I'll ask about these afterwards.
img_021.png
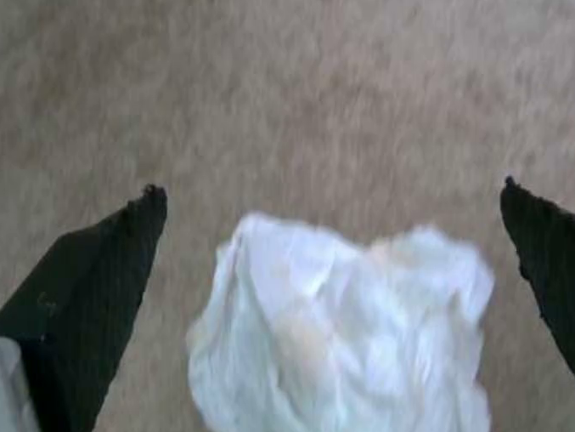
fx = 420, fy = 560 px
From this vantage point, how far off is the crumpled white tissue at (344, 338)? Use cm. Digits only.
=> 12
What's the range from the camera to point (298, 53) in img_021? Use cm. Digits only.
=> 19
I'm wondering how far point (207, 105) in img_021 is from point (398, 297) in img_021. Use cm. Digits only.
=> 13
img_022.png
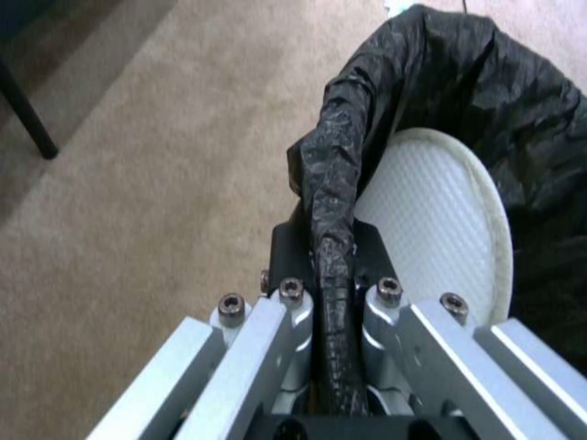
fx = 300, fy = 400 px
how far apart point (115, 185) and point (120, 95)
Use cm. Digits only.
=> 19
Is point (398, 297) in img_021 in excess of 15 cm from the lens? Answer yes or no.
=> no
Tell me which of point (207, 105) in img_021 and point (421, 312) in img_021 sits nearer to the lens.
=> point (421, 312) in img_021
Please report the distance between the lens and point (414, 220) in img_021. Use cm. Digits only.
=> 15
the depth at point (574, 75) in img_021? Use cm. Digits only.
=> 15
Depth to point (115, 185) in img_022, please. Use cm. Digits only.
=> 56
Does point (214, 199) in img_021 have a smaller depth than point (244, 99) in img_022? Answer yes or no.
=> yes
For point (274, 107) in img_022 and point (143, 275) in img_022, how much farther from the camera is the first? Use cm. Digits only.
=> 21
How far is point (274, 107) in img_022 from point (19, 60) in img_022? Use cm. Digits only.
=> 56
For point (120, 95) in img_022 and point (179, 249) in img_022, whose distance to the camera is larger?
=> point (120, 95) in img_022
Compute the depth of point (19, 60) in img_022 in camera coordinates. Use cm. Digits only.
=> 65
